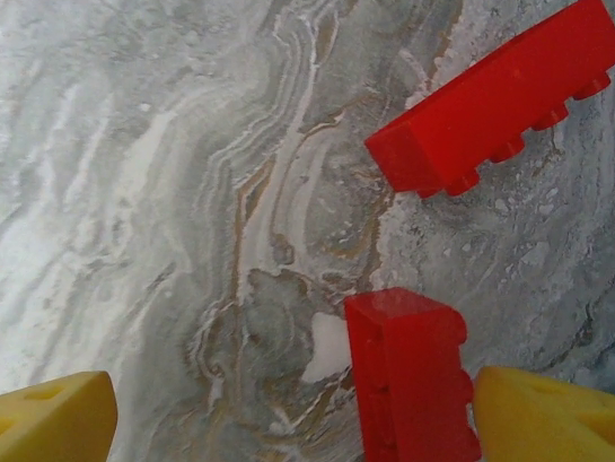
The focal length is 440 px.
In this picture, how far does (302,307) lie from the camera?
0.439ft

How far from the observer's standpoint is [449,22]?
14.0 cm

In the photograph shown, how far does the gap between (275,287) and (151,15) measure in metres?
0.086

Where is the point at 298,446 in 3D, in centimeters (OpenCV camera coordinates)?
(-0.3, 6.6, 13.5)

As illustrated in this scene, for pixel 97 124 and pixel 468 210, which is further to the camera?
pixel 468 210

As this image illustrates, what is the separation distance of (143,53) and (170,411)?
10.3 centimetres

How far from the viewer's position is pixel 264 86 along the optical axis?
0.422ft

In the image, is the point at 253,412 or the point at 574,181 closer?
the point at 253,412

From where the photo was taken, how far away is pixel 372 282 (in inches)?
5.44

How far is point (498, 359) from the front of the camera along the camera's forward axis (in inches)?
5.86

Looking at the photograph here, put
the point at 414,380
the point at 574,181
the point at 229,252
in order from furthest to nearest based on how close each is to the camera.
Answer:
the point at 574,181 → the point at 229,252 → the point at 414,380

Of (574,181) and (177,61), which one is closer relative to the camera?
(177,61)

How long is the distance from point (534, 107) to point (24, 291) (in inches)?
5.63

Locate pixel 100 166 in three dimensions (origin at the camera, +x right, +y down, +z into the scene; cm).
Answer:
(-5.7, -1.8, 12.0)

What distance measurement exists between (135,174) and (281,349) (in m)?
0.066

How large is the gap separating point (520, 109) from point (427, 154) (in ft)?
0.092

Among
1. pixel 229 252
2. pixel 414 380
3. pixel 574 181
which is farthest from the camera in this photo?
pixel 574 181

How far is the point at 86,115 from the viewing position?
0.388 feet

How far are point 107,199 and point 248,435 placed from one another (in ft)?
0.264

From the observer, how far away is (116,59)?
0.392ft

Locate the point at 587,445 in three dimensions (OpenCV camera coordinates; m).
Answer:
(0.039, 0.030, 0.063)

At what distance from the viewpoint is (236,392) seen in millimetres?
130

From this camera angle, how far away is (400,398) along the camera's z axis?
0.107 metres
